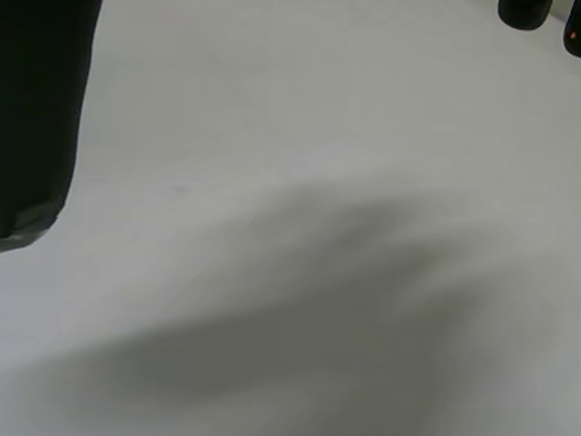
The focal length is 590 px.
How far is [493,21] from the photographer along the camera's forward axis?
559 mm

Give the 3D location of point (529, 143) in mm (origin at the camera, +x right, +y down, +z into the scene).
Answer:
(147, -46, 349)

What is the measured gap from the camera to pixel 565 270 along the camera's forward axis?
256 millimetres

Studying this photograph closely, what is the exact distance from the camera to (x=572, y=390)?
20.4 cm

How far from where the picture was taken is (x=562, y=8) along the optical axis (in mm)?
679

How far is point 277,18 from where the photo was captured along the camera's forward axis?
38.1 centimetres

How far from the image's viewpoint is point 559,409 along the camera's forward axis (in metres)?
0.20

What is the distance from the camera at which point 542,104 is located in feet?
1.36

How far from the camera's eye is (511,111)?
381 millimetres

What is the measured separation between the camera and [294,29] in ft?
1.23

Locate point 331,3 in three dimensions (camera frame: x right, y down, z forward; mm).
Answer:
(31, -161, 435)
